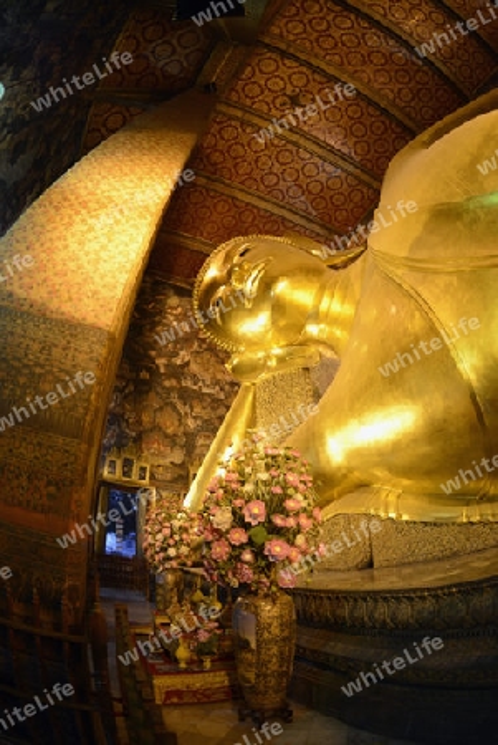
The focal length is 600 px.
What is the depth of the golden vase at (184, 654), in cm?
241.2
